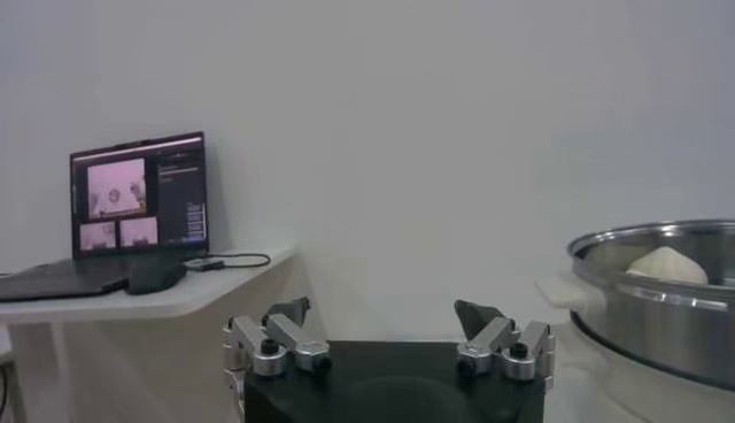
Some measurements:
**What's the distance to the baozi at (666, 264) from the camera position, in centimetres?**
Around 43 cm.

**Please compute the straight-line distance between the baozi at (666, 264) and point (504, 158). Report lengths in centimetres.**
Around 32 cm.

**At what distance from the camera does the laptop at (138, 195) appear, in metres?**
Around 0.81 m.

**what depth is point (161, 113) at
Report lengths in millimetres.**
Around 832 mm.

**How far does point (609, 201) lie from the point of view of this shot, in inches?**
Around 26 in.

